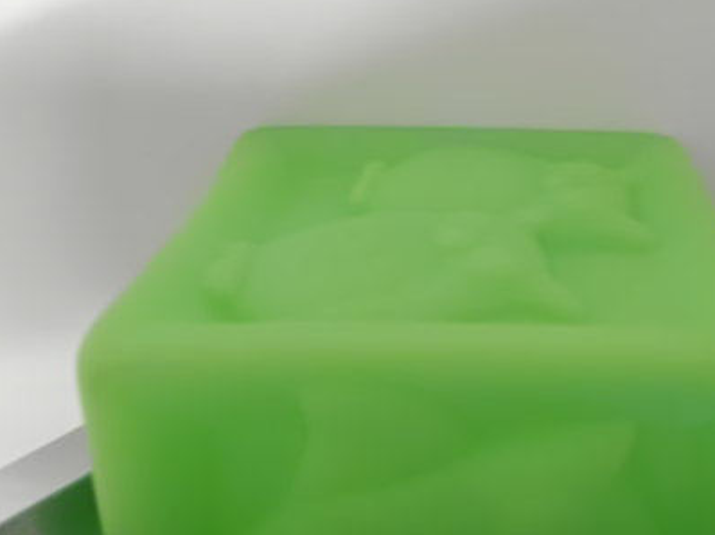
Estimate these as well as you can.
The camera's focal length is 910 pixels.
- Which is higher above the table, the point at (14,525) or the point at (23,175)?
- the point at (14,525)
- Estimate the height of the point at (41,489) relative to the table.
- approx. 0.040 m
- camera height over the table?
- approx. 0.108 m
